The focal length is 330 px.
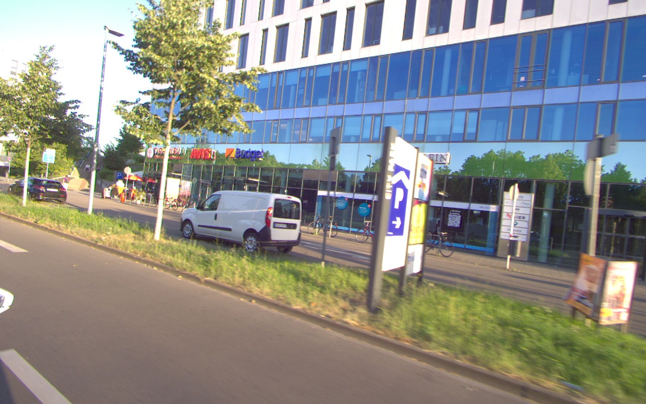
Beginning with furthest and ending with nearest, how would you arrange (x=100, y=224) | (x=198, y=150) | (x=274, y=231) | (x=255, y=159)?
(x=198, y=150) > (x=255, y=159) > (x=100, y=224) > (x=274, y=231)

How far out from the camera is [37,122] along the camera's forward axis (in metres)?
15.0

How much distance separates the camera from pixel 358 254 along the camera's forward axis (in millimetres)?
13129

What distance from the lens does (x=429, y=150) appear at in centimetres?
1838

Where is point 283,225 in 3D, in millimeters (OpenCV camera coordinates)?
(-1258, 422, 10209)

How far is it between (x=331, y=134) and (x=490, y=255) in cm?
1262

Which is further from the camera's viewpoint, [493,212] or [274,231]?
[493,212]

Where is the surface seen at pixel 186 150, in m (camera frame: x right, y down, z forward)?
(-12.40, -5.20, 29.80)

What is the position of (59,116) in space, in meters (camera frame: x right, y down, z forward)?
(-11.84, -4.07, 14.85)

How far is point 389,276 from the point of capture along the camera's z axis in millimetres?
8250

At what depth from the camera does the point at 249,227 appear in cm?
1002

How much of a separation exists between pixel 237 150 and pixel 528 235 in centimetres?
2006

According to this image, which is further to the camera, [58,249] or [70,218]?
[70,218]

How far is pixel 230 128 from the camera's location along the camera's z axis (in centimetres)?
937

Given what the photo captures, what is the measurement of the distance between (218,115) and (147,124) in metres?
2.56

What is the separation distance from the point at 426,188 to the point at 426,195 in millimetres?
147

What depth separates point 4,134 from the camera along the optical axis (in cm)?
1427

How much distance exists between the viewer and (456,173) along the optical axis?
17.5m

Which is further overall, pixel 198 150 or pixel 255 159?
pixel 198 150

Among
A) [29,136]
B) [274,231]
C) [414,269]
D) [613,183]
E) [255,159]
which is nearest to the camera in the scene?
[414,269]

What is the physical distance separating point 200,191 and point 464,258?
21919 mm

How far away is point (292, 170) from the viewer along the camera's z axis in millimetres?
23724

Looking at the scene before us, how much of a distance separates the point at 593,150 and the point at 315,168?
17711 mm
